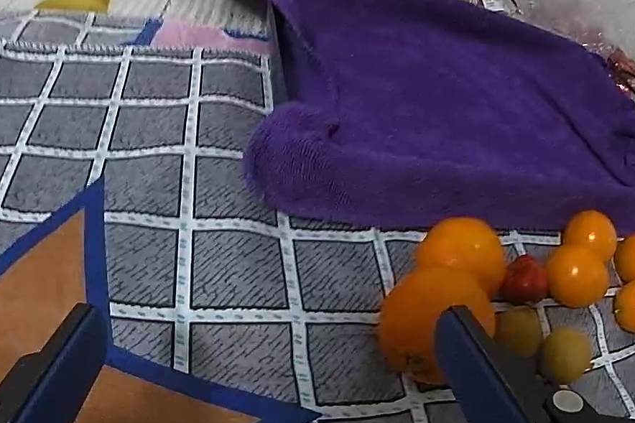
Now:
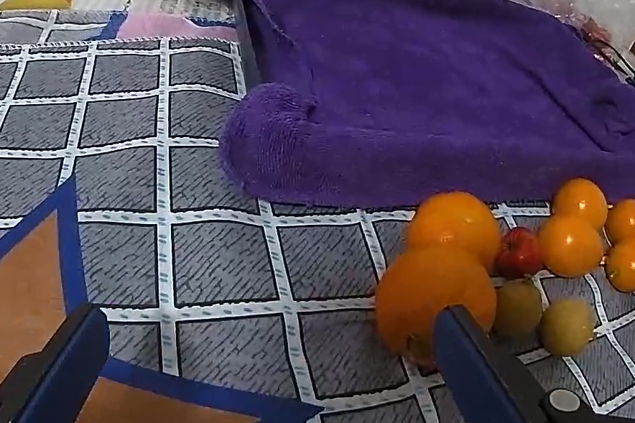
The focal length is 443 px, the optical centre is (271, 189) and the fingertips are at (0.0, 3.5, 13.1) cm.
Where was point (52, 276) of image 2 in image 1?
[76, 272]
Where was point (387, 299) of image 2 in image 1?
[391, 314]
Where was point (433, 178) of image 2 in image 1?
[456, 202]
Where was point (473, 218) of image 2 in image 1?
[482, 244]
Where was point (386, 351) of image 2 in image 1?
[386, 365]
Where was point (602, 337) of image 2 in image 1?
[600, 368]
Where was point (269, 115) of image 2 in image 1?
[292, 133]
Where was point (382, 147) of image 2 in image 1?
[400, 170]
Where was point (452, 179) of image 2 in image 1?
[475, 204]
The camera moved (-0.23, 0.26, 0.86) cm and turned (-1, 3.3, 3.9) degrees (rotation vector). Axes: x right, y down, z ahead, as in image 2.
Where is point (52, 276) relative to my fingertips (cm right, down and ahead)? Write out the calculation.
In image 1: (76, 272)
Lens distortion: too large to triangulate
Depth by eye ≈ 14.0 cm
Right of the camera ≈ -7.7 cm
Down from the camera ≈ 3.1 cm
Offset = (right, down, depth) − fingertips = (-7.7, 3.1, 14.0) − (0.0, 3.5, 13.1) = (-7.7, -0.4, 0.9) cm
Between the fingers? no
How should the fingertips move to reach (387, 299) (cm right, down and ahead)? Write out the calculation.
In image 1: (391, 314)
Lens distortion: too large to triangulate
Depth by eye ≈ 13.7 cm
Right of the camera ≈ 3.8 cm
Down from the camera ≈ 3.6 cm
Offset = (right, down, depth) − fingertips = (3.8, 3.6, 13.7) − (0.0, 3.5, 13.1) = (3.8, 0.1, 0.6) cm
Between the fingers? maybe
